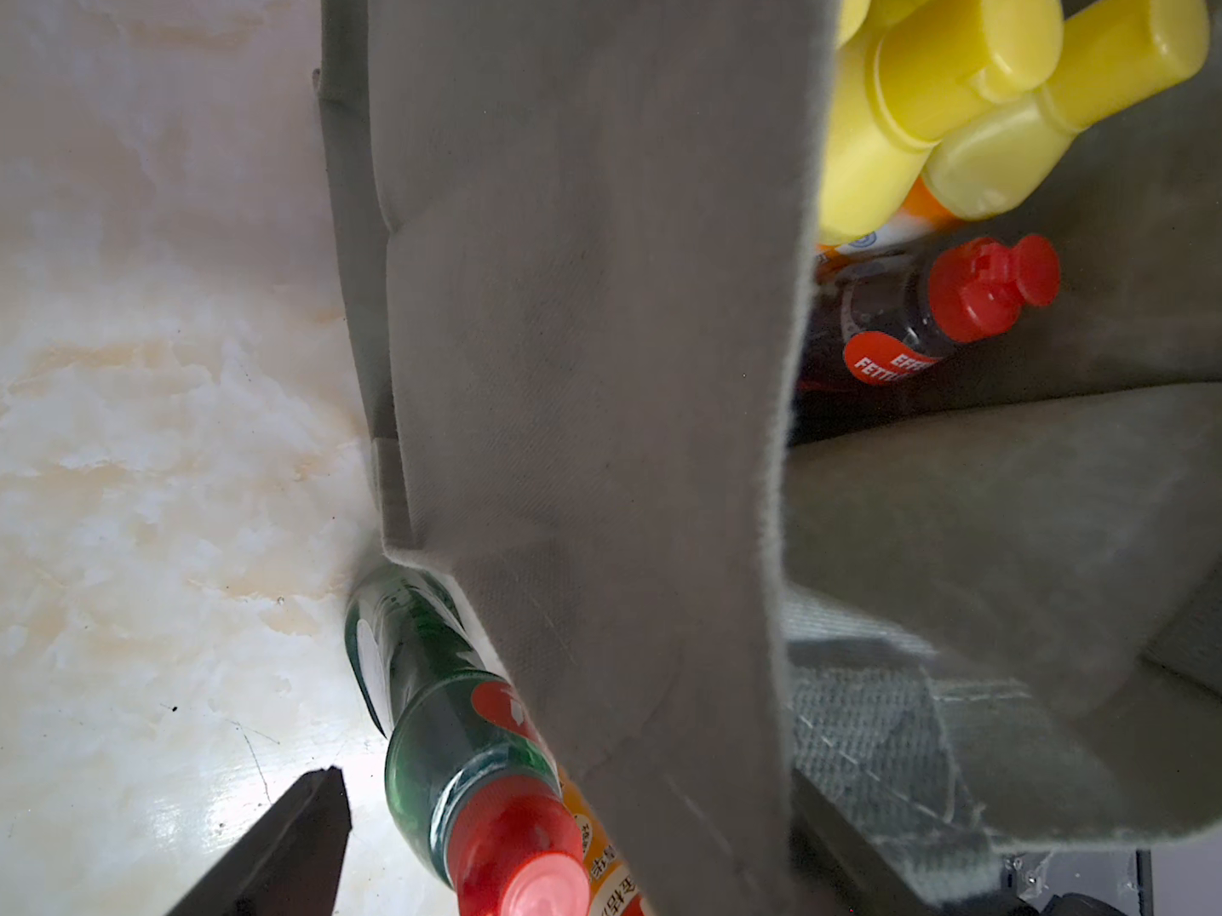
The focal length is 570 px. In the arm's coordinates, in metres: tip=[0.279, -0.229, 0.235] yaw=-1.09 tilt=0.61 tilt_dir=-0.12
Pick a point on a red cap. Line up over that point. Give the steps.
Red cap: pixel (514, 838)
Going straight down, the gripper lands at: (444, 675)
Gap right in the image ≈ 0.004 m
Gap up in the image ≈ -0.020 m
Image right, in the arm's axes = (cos(yaw), sin(yaw)) = (cos(-1.09), sin(-1.09)) = (0.462, -0.887)
Image up, in the arm's axes = (-sin(yaw), cos(yaw)) = (0.887, 0.462)
Move = gap right · image right + gap up · image up = 0.004 · (0.462, -0.887) + (-0.020) · (0.887, 0.462) = (-0.016, -0.013) m
Target = tip + move = (0.279, -0.229) + (-0.016, -0.013) = (0.263, -0.242) m
Length of the move = √((-0.016)² + (-0.013)²) = 0.021 m
Already lined up (within 0.02 m)? 0.021 ≥ 0.02, so no
